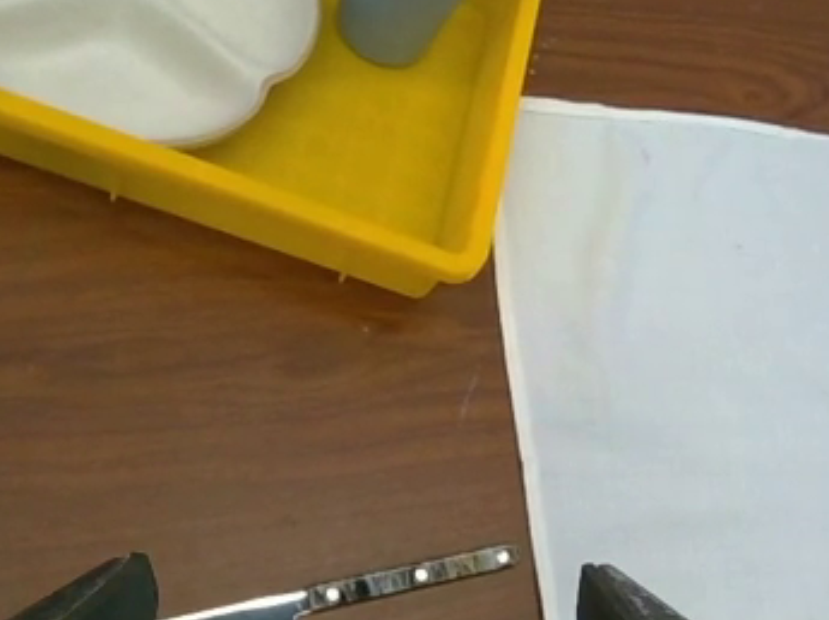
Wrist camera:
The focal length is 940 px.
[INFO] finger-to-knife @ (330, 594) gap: 314 millimetres
